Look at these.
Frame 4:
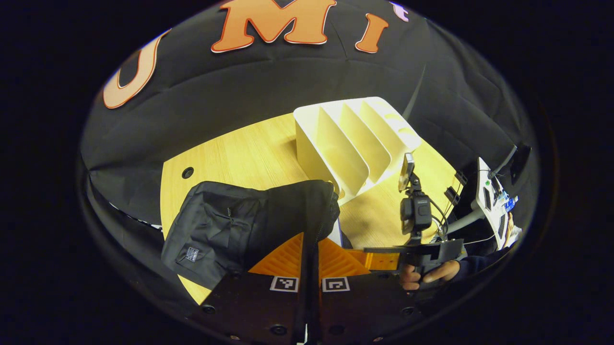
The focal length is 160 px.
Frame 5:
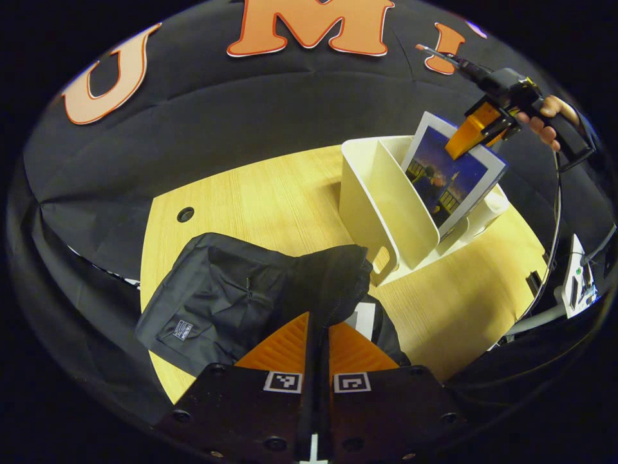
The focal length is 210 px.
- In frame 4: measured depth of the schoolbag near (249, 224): 27.4 cm
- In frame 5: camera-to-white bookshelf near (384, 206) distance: 42.9 cm
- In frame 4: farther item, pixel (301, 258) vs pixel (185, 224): pixel (185, 224)
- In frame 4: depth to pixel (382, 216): 39.7 cm
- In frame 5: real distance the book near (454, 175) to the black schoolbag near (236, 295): 39.3 cm
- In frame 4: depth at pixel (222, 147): 51.9 cm
